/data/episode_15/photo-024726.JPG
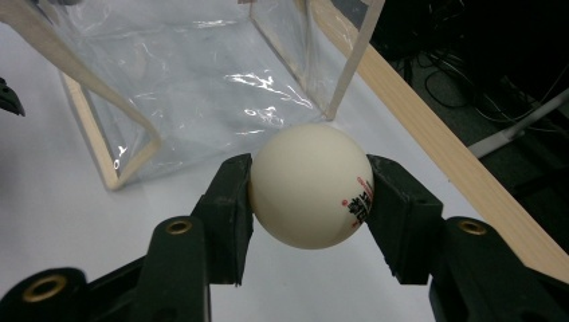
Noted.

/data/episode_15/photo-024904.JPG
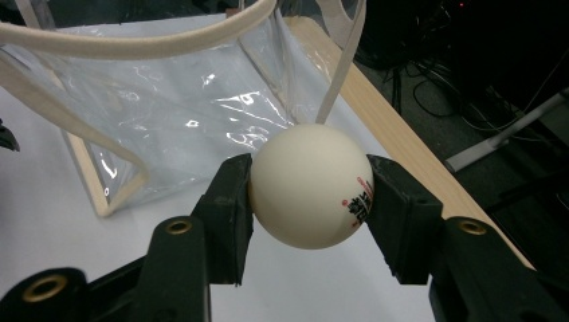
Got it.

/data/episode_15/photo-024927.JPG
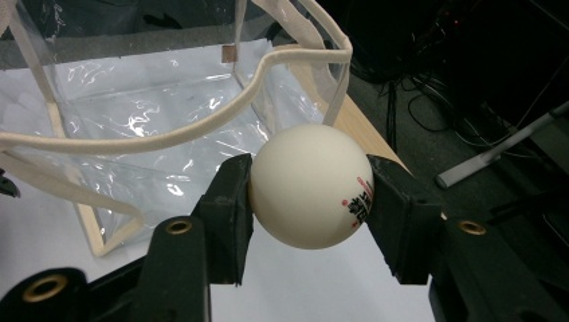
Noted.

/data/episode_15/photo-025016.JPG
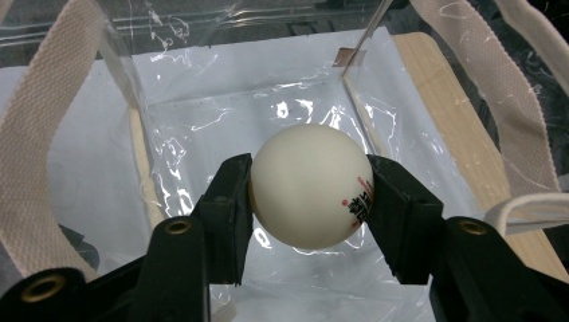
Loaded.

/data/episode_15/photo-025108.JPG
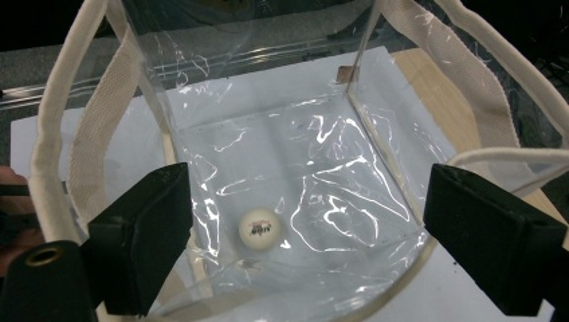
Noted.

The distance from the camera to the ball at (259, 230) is 30.0 centimetres.
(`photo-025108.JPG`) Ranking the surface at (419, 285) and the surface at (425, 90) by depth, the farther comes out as the surface at (425, 90).
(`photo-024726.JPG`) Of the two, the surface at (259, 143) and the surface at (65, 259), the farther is the surface at (259, 143).
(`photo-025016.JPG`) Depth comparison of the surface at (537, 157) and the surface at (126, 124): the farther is the surface at (126, 124).
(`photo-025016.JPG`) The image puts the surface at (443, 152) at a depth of 35.0 centimetres.
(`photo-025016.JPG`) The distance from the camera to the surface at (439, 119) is 37.1 centimetres.
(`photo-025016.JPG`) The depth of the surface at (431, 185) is 32.9 centimetres.
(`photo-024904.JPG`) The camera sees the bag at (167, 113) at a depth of 33.8 centimetres.
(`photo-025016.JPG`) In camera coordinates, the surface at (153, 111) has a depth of 29.7 centimetres.
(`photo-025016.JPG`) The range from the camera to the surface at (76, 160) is 26.6 centimetres.
